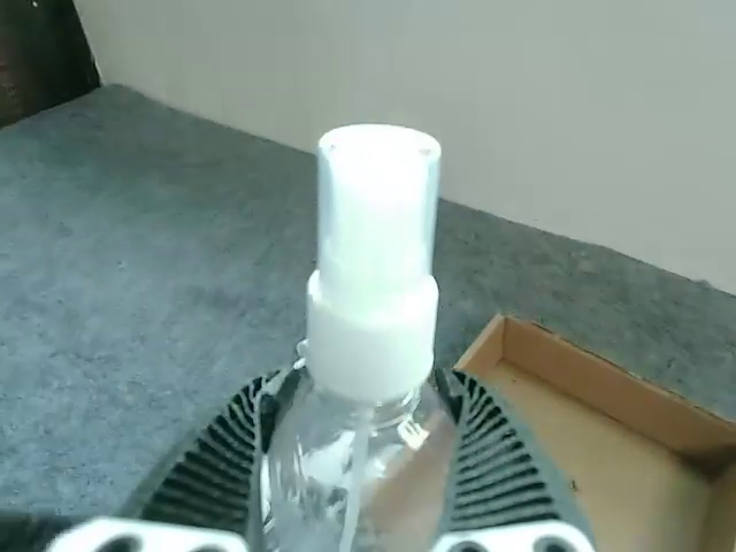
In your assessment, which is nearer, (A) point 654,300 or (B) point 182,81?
(A) point 654,300

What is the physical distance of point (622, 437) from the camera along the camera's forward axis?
1.007ft

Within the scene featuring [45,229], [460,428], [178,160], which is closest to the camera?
[460,428]

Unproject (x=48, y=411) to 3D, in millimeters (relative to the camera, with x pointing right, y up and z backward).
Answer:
(-206, -83, -321)

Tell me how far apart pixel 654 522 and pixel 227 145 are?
488 mm

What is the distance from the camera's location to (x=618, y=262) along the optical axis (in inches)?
16.34

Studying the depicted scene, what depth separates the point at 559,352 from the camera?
314mm

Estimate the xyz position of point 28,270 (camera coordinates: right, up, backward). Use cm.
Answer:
(-27.9, 0.4, -41.1)

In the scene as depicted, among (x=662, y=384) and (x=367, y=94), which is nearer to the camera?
(x=662, y=384)

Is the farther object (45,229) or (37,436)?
(45,229)

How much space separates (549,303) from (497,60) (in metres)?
0.184

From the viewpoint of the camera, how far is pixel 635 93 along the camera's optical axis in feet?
1.149

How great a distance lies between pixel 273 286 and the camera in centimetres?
39.7

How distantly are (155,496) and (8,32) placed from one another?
0.700 m

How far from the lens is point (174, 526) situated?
0.073 m

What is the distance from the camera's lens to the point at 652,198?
0.384 metres

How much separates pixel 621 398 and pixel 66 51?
70.2 centimetres

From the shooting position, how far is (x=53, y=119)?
1.929 ft

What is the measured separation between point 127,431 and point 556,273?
0.319m

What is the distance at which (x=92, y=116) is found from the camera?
592 millimetres

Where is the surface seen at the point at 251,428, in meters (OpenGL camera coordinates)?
(-0.024, -0.029, -0.098)

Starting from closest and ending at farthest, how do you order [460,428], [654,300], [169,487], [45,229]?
[169,487] < [460,428] < [654,300] < [45,229]

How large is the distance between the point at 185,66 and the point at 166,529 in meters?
0.587
